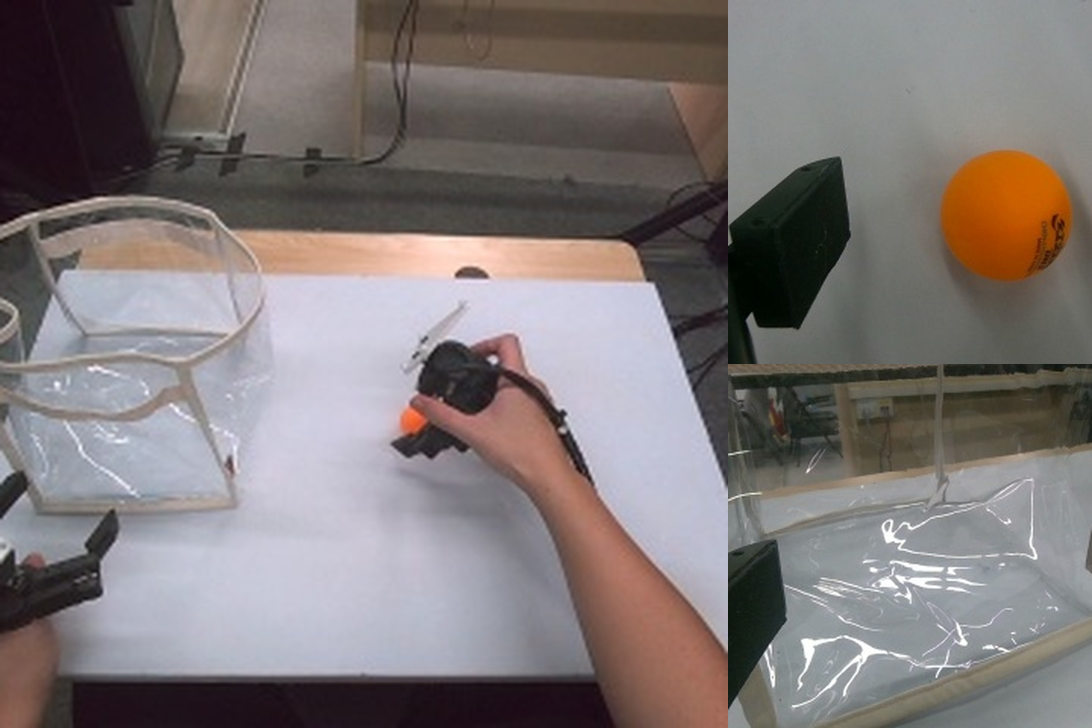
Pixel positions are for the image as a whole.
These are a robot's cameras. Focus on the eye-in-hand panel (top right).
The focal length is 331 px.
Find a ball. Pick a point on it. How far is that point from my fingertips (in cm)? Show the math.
Where the fingertips would meet: at (979, 201), depth ≈ 11.2 cm
Ball: at (1006, 214), depth ≈ 8.7 cm
Forward = object depth − fingertip depth = 8.7 − 11.2 = -2.5 cm
Right of the fingertips ≈ 0.5 cm
Down from the fingertips ≈ 0.2 cm
Straight-line distance = √(forward² + right² + down²) = √((-2.5)² + 0.5² + 0.2²) = 2.6 cm
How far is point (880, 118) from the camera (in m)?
0.133
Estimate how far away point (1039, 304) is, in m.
0.119
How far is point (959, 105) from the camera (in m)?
0.132
